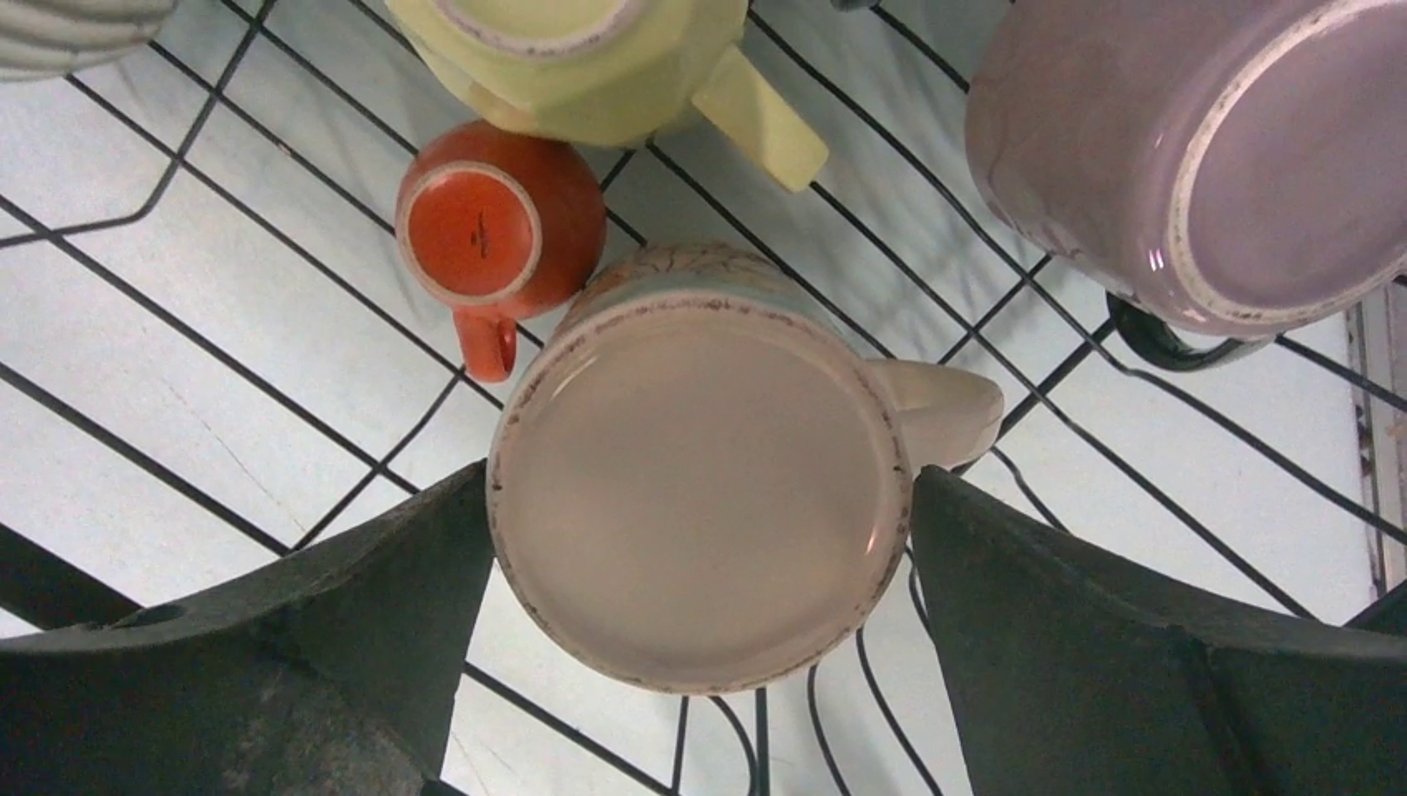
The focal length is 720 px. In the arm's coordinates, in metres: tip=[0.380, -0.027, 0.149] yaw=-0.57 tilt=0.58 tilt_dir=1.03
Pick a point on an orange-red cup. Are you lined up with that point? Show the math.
Orange-red cup: at (488, 232)
Spot straight below the gripper: (702, 479)
Error right in the image ≈ -0.060 m
Error up in the image ≈ 0.045 m
Image right, in the arm's axes = (cos(yaw), sin(yaw)) = (cos(-0.57), sin(-0.57)) = (0.842, -0.540)
Image up, in the arm's axes = (-sin(yaw), cos(yaw)) = (0.540, 0.842)
Move = error right * image right + error up * image up = -0.060 * (0.842, -0.540) + 0.045 * (0.540, 0.842) = (-0.026, 0.070) m
Goal = tip + move = (0.380, -0.027) + (-0.026, 0.070) = (0.354, 0.043) m
Length of the move = sqrt((-0.026)^2 + 0.070^2) = 0.075 m
Lined up (within 0.02 m)? 0.075 >= 0.02, so no
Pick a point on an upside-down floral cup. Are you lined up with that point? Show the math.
Upside-down floral cup: at (697, 499)
Spot straight below the gripper: (702, 479)
Error right in the image ≈ 0.000 m
Error up in the image ≈ 0.009 m (measured parallel to the ground, though from here the point appears below the landing spot)
Image right, in the arm's axes = (cos(yaw), sin(yaw)) = (cos(-0.57), sin(-0.57)) = (0.842, -0.540)
Image up, in the arm's axes = (-sin(yaw), cos(yaw)) = (0.540, 0.842)
Move = error right * image right + error up * image up = 0.000 * (0.842, -0.540) + 0.009 * (0.540, 0.842) = (0.005, 0.008) m
Goal = tip + move = (0.380, -0.027) + (0.005, 0.008) = (0.385, -0.019) m
Length of the move = sqrt(0.005^2 + 0.008^2) = 0.009 m
Lined up (within 0.02 m)? 0.009 < 0.02, so yes
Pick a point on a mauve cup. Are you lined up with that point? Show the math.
Mauve cup: at (1212, 150)
Spot straight below the gripper: (702, 479)
Error right in the image ≈ 0.104 m
Error up in the image ≈ 0.066 m
Image right, in the arm's axes = (cos(yaw), sin(yaw)) = (cos(-0.57), sin(-0.57)) = (0.842, -0.540)
Image up, in the arm's axes = (-sin(yaw), cos(yaw)) = (0.540, 0.842)
Move = error right * image right + error up * image up = 0.104 * (0.842, -0.540) + 0.066 * (0.540, 0.842) = (0.123, -0.001) m
Goal = tip + move = (0.380, -0.027) + (0.123, -0.001) = (0.503, -0.028) m
Length of the move = sqrt(0.123^2 + (-0.001)^2) = 0.123 m
Lined up (within 0.02 m)? 0.123 >= 0.02, so no
